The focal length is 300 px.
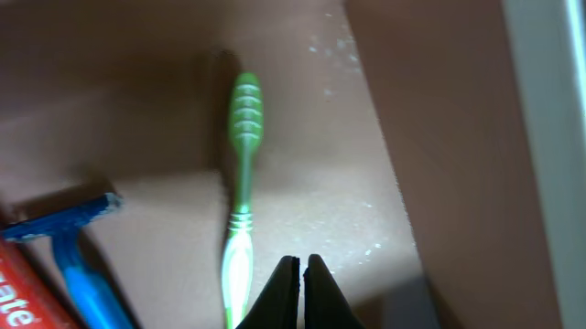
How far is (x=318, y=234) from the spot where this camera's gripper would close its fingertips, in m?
0.06

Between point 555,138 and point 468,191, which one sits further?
point 468,191

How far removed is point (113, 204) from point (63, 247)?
2.4cm

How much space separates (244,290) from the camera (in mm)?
140

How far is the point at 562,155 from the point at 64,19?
0.17 m

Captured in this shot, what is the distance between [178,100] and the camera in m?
0.13

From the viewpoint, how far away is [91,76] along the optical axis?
4.75 inches

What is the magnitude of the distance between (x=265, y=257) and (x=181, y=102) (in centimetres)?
8.2

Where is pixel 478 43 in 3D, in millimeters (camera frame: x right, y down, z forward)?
(43, -29, 69)

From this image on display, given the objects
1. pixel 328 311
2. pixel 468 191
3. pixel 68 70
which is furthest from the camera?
pixel 68 70

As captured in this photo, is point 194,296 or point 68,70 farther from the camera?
point 194,296

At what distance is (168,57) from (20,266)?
103 millimetres

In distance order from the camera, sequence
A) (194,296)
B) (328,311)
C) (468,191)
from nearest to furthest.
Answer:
(328,311) < (468,191) < (194,296)

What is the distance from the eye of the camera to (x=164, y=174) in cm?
13.2

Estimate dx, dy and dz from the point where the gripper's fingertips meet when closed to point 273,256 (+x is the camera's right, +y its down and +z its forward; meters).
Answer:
(-0.010, 0.012, 0.052)

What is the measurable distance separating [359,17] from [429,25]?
0.148ft

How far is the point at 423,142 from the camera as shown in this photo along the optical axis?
112 millimetres

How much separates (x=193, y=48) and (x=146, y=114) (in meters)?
0.03

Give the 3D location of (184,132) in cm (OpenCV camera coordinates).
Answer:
(-4.9, -1.4, 13.0)

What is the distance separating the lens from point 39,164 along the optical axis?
0.404 feet

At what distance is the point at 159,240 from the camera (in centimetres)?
13.7

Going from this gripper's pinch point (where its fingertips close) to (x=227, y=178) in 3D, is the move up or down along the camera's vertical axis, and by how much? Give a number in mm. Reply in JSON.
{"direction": "up", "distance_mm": 28}

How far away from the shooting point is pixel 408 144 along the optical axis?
123mm

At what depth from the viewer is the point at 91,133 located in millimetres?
124

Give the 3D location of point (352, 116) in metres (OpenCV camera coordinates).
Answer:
(0.027, -0.023, 0.141)

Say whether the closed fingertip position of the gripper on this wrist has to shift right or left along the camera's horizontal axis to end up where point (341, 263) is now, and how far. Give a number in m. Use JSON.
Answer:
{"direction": "right", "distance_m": 0.025}

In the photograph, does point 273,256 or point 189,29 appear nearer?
point 189,29
